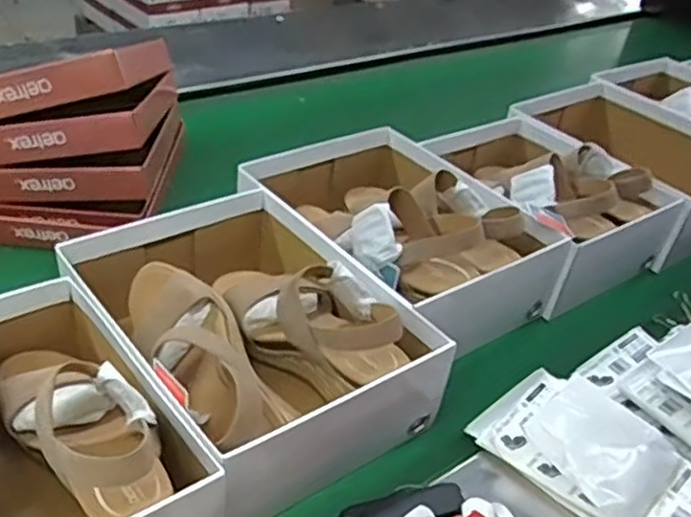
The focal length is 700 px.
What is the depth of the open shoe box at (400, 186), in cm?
79.3
